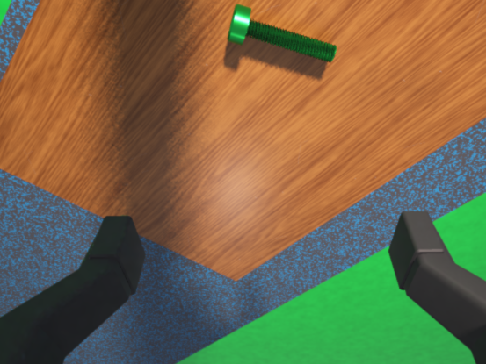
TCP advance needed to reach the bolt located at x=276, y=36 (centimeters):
22.1
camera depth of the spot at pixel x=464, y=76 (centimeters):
36.0
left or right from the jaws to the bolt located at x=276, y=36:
right
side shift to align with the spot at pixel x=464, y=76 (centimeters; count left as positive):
-19.0
